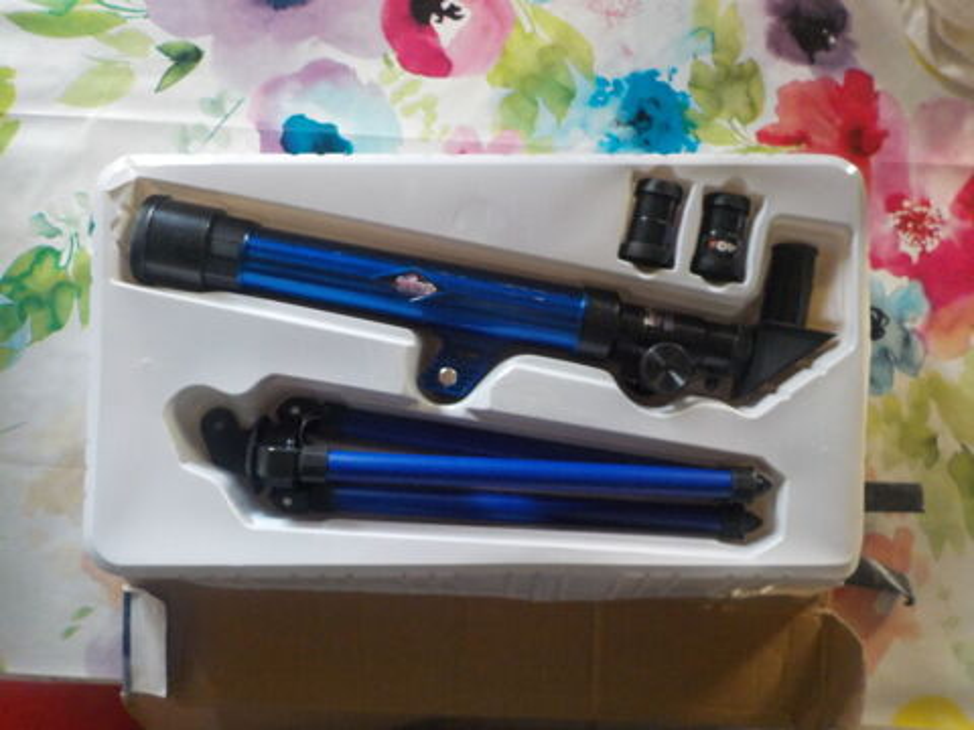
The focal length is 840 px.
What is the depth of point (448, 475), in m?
0.471
